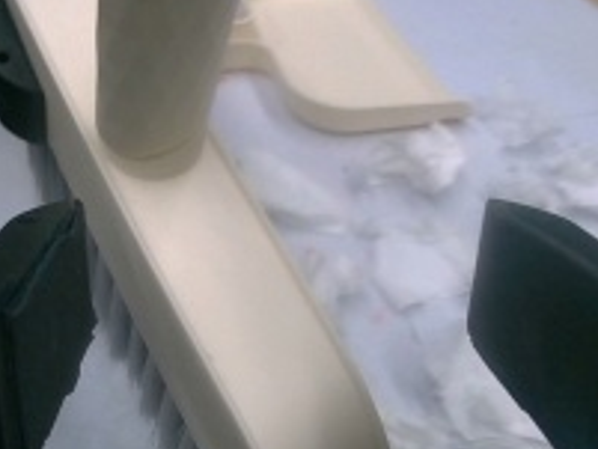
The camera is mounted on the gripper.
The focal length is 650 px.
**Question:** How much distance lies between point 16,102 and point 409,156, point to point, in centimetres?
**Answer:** 21.8 cm

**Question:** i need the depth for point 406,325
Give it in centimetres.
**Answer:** 27.1 cm

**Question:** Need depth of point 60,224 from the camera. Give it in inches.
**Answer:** 3.5 in

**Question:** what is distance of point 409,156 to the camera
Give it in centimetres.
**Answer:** 32.9 cm

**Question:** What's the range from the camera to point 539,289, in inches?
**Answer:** 3.6 in

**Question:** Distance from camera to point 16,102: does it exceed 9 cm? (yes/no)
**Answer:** yes

